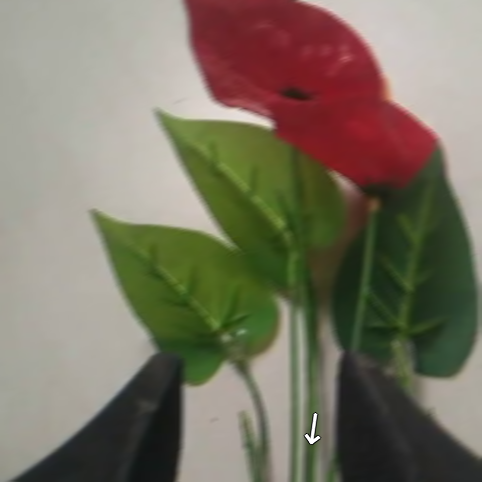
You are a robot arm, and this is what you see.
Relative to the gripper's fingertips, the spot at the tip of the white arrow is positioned 1 inch right, 5 inches down and 5 inches forward.
